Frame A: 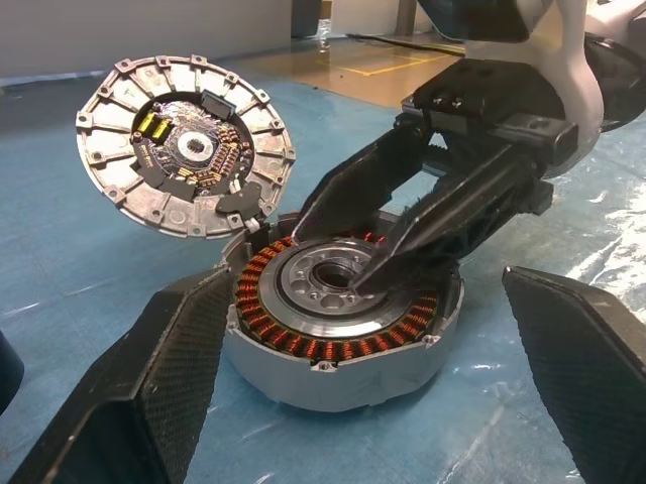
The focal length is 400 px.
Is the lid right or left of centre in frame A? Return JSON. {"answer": "left"}
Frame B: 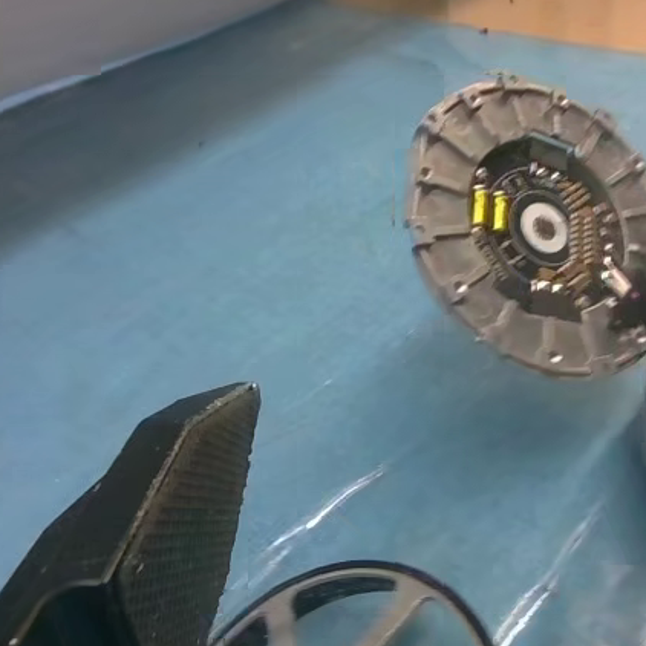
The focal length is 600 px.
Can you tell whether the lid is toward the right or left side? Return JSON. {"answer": "right"}
